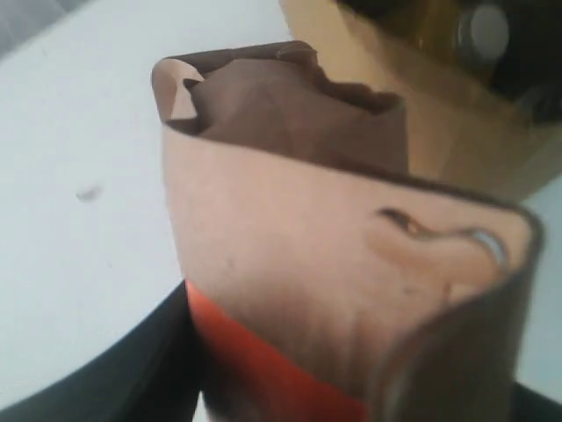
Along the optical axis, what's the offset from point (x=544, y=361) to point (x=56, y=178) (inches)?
3.4
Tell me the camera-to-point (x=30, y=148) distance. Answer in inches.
16.7
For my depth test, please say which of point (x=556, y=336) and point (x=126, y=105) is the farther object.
point (x=126, y=105)
